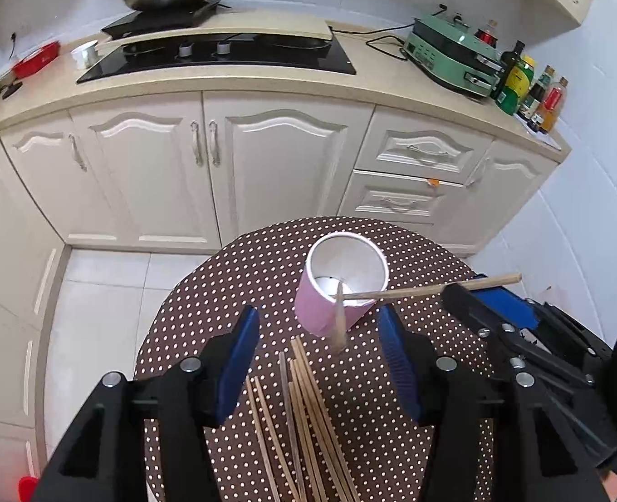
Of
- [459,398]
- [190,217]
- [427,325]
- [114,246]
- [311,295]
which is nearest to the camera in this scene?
[459,398]

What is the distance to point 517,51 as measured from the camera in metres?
0.570

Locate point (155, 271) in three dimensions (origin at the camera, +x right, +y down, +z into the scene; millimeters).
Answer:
(-638, 90, 1042)

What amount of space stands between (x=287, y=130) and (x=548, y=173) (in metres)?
0.990

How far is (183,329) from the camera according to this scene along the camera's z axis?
11.93 inches

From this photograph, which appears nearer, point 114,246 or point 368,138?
point 368,138

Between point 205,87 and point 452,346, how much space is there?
0.663m

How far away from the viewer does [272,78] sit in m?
0.503

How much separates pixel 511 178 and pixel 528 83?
35.9 cm

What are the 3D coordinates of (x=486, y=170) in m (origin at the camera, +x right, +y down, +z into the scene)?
(0.585, -0.260, 0.760)

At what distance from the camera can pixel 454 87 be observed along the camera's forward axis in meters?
0.647

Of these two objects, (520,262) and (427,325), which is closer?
(427,325)

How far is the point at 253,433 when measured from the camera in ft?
0.827

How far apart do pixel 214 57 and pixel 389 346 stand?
27.35 inches

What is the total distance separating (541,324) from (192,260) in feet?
3.787

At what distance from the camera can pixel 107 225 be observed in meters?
0.869

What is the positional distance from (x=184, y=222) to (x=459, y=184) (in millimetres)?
947

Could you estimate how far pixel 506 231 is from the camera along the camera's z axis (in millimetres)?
1041

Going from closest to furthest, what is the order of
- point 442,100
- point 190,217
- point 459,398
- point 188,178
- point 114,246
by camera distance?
point 459,398 < point 442,100 < point 188,178 < point 190,217 < point 114,246

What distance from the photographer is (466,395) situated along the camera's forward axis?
0.062 meters

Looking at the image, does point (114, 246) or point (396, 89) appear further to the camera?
point (114, 246)

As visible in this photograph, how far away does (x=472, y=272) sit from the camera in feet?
1.355

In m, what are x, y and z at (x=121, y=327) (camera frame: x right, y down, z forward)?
(-0.733, 0.304, 0.888)
